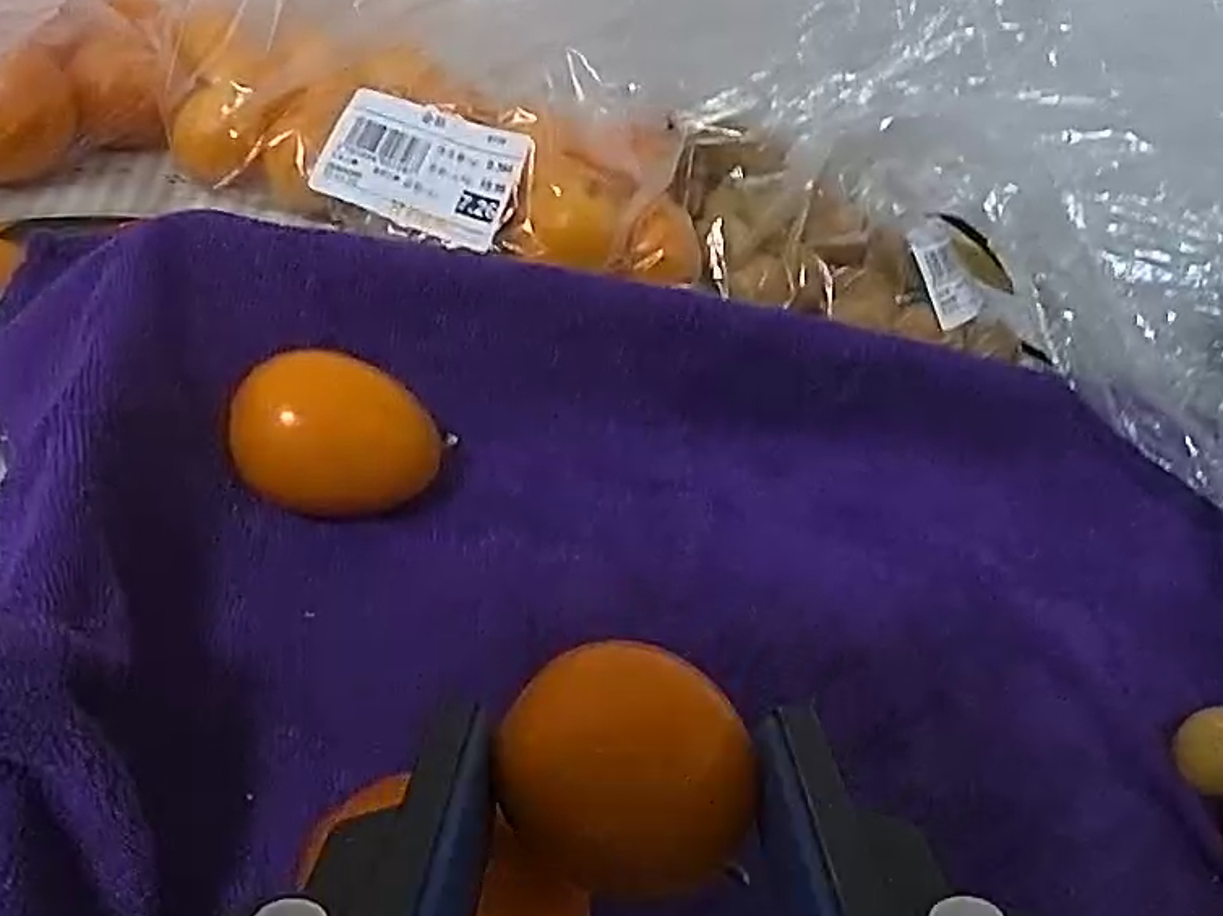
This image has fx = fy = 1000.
For the orange located at (625, 762) to get to the purple towel located at (156, 675), it must be dragged across the image to the left.
Since the smooth fruit located at (328, 433) won't move, the orange located at (625, 762) must go to the left in the image to meet it.
The vertical direction in the picture that takes the smooth fruit located at (328, 433) to the purple towel located at (156, 675) is down.
Pushing the smooth fruit located at (328, 433) to the orange located at (625, 762) moves it, in depth from the camera, closer
The vertical direction in the picture that takes the orange located at (625, 762) to the smooth fruit located at (328, 433) is up.
